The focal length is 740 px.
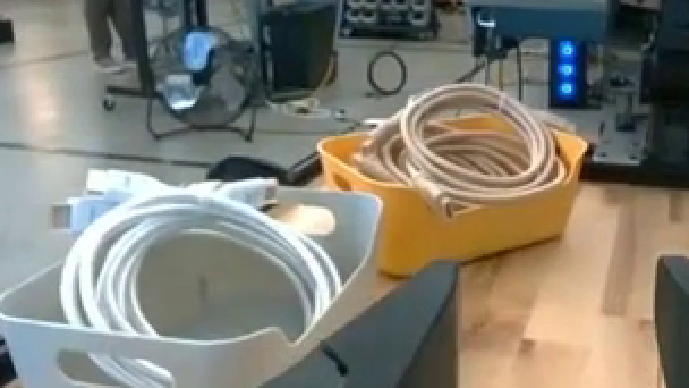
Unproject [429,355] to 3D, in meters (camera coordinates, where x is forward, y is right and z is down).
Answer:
(0.080, 0.009, 0.017)

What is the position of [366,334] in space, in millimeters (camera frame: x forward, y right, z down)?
(80, 3, 15)

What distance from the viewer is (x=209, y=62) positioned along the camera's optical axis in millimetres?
3563

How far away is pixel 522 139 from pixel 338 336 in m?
0.47

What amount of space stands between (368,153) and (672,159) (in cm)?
25.5

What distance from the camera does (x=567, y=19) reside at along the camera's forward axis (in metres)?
0.95

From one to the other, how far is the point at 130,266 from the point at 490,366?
0.18 m

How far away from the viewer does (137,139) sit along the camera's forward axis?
338.9cm

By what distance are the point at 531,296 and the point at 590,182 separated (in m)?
0.18

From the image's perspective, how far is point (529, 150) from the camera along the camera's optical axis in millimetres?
521

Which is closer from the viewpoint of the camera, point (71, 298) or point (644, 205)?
point (71, 298)

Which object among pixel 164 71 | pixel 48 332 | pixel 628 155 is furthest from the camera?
pixel 164 71

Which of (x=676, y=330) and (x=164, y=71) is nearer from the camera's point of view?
(x=676, y=330)

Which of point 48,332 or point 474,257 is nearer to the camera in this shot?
point 48,332

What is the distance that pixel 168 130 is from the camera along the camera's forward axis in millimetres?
3472

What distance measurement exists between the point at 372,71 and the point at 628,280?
11.900ft

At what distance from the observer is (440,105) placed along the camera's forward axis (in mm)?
535

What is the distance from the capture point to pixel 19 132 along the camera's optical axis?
3.67m

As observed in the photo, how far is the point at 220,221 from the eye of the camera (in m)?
0.39

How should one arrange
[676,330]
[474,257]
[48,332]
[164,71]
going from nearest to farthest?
[676,330], [48,332], [474,257], [164,71]

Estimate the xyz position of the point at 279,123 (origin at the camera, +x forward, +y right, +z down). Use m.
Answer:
(3.412, -0.270, -0.319)

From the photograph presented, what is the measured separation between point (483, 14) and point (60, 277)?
771 millimetres

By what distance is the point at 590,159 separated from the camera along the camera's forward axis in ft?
1.93
